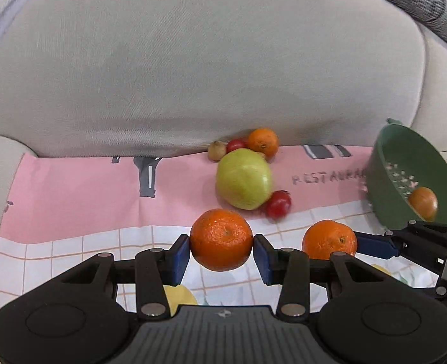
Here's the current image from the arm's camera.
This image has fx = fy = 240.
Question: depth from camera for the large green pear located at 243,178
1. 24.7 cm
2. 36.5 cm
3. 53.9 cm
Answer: 1

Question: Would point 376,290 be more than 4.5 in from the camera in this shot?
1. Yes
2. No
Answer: 2

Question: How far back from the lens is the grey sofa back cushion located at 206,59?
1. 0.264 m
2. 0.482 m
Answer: 1

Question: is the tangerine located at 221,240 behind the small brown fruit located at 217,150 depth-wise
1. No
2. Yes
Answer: 1

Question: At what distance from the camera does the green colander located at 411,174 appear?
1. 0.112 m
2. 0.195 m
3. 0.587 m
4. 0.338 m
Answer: 4

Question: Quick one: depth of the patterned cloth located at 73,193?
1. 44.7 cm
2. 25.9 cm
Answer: 2

